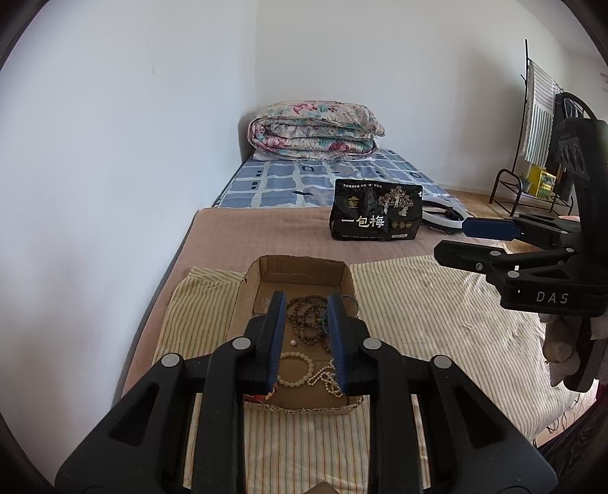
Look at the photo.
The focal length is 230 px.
If I'm looking through this camera, how far away is the tan blanket at pixel [258, 236]?
A. 0.332 meters
B. 0.186 meters
C. 0.591 meters
-> C. 0.591 meters
the depth at the blue checked sheet at pixel [304, 178]?
A. 4.395 meters
B. 0.463 meters
C. 2.076 meters
D. 0.980 meters
-> D. 0.980 meters
Estimate how far from the lens the surface at [279, 390] is.
A. 0.272 meters
B. 0.154 meters
C. 0.087 meters
-> A. 0.272 meters
Say the depth of the surface at [376, 139].
A. 1.208 meters
B. 0.574 meters
C. 0.273 meters
-> A. 1.208 meters
does the camera sit more than 0.097 meters from the surface at [261, 398]
A. Yes
B. No
-> A. Yes
depth of the surface at [231, 241]
A. 0.568 meters
B. 0.279 meters
C. 0.137 meters
D. 1.157 meters
-> A. 0.568 meters
I want the one farther from the camera, the surface at [444, 166] or the surface at [112, 186].
A. the surface at [444, 166]
B. the surface at [112, 186]
-> A. the surface at [444, 166]
